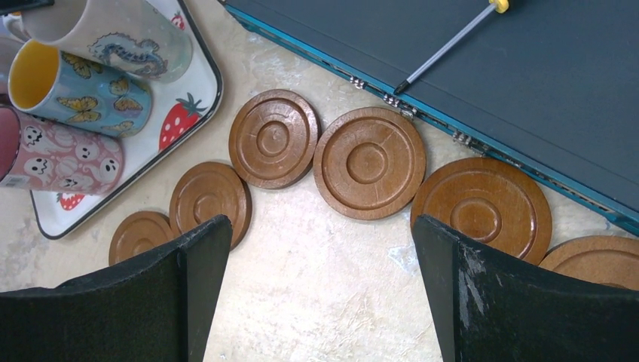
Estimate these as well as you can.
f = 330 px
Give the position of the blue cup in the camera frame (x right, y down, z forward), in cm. -26.7, -9.9, 33.4
